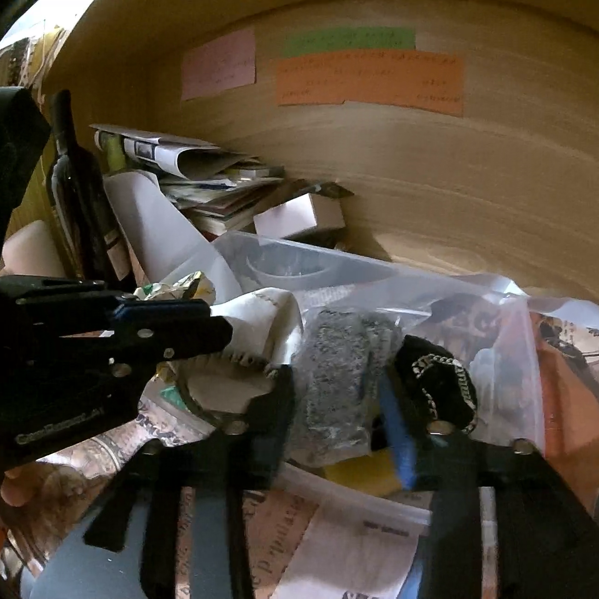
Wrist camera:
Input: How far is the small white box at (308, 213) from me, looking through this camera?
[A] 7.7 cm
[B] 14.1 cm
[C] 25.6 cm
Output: C
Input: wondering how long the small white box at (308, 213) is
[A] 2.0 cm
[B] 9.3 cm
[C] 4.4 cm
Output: B
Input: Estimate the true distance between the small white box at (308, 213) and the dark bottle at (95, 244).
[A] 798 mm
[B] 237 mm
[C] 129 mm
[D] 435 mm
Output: B
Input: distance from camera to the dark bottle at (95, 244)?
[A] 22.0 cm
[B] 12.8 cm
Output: A
